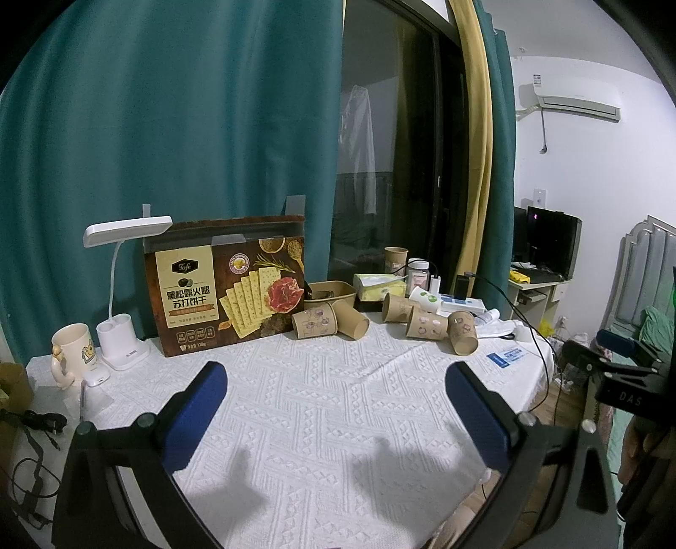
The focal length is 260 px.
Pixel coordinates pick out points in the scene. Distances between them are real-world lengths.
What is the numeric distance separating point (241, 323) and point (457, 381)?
49.2cm

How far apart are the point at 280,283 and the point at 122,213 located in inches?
15.55

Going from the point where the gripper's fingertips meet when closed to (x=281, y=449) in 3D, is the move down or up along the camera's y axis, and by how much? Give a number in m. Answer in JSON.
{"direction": "down", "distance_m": 0.176}

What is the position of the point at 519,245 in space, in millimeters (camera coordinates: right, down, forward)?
(1294, -303, 1472)

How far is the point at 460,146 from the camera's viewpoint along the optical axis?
3.383 ft

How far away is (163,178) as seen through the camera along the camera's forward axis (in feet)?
1.405

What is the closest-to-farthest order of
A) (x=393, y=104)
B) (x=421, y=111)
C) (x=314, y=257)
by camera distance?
(x=314, y=257), (x=421, y=111), (x=393, y=104)

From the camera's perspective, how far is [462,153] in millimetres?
1029

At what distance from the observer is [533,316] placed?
1377mm

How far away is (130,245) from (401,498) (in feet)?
2.166

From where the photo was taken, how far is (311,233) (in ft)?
2.143

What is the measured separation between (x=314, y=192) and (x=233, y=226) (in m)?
0.238

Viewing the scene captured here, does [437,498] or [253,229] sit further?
[253,229]

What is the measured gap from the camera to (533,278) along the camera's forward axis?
1150 mm

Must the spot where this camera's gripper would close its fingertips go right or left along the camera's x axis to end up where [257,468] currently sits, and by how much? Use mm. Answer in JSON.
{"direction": "left", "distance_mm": 95}

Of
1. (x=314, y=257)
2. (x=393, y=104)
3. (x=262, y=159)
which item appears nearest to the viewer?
(x=262, y=159)

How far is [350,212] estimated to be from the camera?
4.996 feet

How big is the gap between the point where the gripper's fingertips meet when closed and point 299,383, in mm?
326

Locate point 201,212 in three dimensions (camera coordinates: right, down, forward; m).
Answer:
(-0.298, -0.171, 0.512)

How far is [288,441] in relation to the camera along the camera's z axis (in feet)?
0.996

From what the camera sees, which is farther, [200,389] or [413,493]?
[413,493]

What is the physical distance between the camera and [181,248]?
40.8 centimetres

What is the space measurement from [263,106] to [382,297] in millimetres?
579

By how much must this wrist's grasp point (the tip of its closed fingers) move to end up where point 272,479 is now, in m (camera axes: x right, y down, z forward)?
(-0.073, 0.192, 0.111)

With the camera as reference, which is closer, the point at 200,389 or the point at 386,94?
the point at 200,389

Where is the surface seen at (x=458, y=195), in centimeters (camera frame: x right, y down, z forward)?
(59.7, -45.0, 110.2)

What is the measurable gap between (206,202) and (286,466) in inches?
21.04
